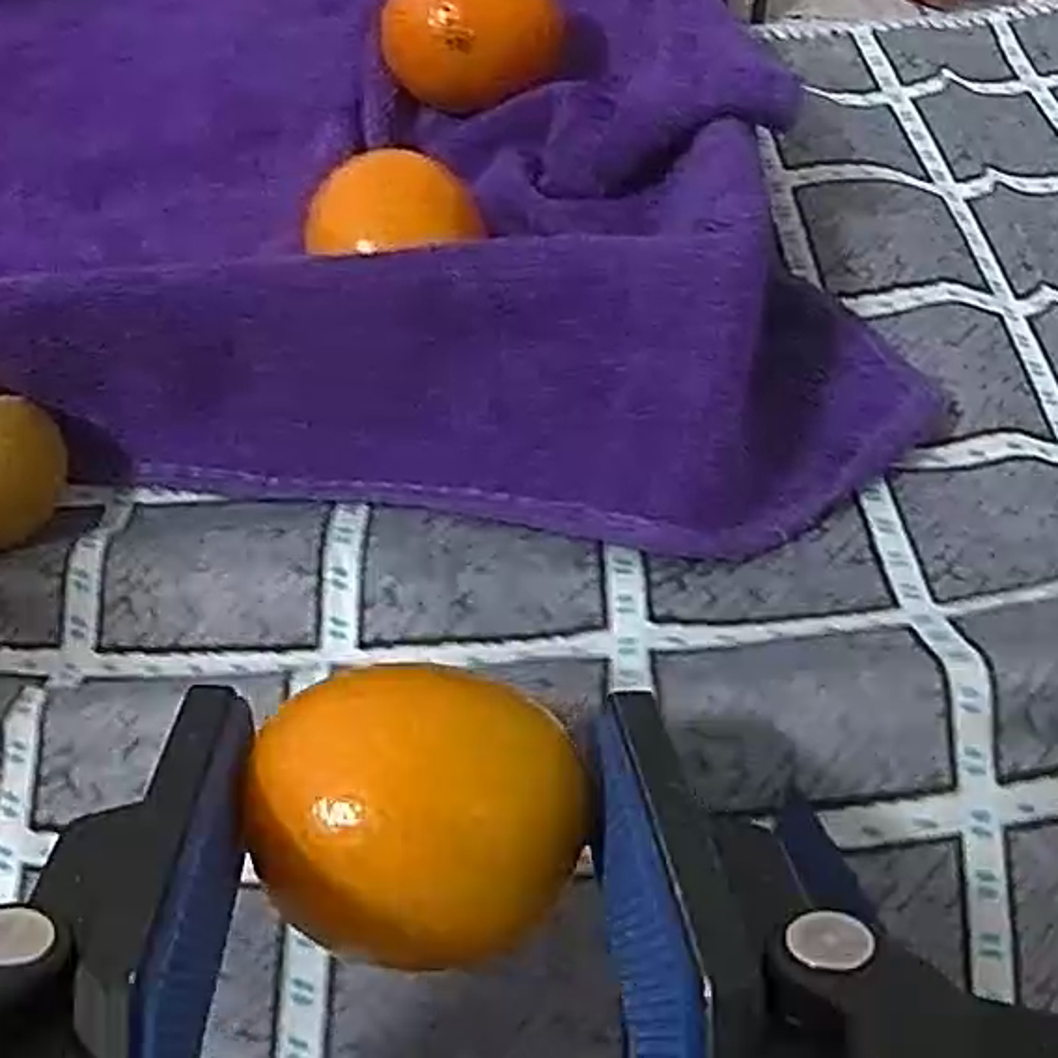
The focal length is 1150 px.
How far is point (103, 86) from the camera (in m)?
0.290
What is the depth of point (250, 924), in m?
0.137
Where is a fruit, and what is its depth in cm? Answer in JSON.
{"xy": [413, 808], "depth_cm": 9.6}
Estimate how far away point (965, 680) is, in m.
0.131
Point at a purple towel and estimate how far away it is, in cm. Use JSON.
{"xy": [112, 92], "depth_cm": 28.8}
